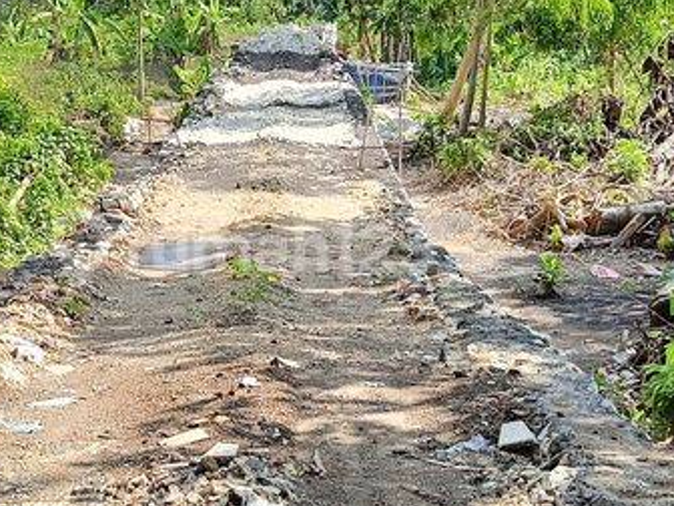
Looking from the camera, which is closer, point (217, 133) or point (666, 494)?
point (666, 494)

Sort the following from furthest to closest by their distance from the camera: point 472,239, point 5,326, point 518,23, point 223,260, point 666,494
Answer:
point 518,23 → point 472,239 → point 223,260 → point 5,326 → point 666,494

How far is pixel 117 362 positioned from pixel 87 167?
8.16 m

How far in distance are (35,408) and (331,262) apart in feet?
16.2

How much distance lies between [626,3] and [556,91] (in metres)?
4.31

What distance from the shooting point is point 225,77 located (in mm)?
27816

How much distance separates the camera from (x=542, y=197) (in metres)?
13.4

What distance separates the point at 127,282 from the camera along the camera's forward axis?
10548 mm

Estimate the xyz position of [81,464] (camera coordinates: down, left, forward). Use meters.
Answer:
(1.11, 1.34, 5.92)

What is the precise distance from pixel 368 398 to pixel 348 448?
3.09 ft

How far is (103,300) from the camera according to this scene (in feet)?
32.0

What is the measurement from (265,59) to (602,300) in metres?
22.1

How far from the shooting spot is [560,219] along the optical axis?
13.0 m

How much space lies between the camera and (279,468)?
556 cm

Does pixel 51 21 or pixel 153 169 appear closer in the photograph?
pixel 153 169

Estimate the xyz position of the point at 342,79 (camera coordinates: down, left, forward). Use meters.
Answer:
(-4.14, -0.11, 27.36)

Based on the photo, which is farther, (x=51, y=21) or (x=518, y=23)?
(x=51, y=21)

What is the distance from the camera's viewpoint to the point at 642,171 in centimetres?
1390

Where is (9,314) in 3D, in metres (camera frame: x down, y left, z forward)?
(0.46, 2.49, 8.51)

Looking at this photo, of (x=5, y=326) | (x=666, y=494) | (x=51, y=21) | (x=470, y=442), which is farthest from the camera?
(x=51, y=21)

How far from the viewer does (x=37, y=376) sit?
297 inches

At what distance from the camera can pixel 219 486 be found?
5.08 m

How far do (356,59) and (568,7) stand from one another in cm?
1633
